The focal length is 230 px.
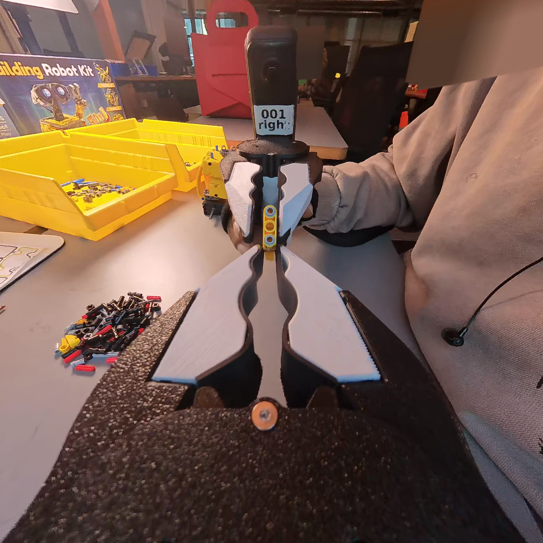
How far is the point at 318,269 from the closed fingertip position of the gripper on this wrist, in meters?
0.189

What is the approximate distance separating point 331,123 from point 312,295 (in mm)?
1116

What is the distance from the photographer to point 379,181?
0.324 meters

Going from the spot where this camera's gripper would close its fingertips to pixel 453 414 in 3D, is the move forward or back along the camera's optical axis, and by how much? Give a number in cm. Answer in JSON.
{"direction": "forward", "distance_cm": 3.0}

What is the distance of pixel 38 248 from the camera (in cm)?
33.3

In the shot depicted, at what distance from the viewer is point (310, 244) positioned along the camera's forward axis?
14.81 inches

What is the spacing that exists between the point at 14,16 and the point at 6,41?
0.187 feet

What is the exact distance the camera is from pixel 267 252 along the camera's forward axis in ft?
0.468

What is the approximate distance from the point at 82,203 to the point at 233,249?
34.1cm

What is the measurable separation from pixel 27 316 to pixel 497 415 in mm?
438

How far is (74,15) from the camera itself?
500 millimetres

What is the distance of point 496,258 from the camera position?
16.9 cm

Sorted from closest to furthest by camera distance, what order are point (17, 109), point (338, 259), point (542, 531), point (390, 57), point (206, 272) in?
1. point (542, 531)
2. point (206, 272)
3. point (338, 259)
4. point (17, 109)
5. point (390, 57)

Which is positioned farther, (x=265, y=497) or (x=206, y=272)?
(x=206, y=272)

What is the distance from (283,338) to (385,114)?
1179 mm

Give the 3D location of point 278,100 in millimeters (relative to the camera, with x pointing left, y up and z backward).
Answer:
(-6, 161, -214)

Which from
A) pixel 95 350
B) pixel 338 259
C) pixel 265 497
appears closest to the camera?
pixel 265 497

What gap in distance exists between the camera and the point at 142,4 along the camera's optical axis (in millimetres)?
2784

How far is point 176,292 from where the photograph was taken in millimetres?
287

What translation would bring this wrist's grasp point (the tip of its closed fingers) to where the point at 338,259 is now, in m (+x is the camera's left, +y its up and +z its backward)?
(-0.103, 0.004, -0.197)

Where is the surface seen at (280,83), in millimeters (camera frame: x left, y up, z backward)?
(-8, 167, -203)

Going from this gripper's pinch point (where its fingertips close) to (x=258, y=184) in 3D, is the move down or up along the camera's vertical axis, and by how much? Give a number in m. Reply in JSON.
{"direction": "up", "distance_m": 0.060}

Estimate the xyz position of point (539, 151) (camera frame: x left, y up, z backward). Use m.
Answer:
(-0.177, 0.079, -0.151)

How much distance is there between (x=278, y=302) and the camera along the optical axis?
0.916 ft

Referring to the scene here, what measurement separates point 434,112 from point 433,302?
231mm

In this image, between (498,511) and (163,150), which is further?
(163,150)
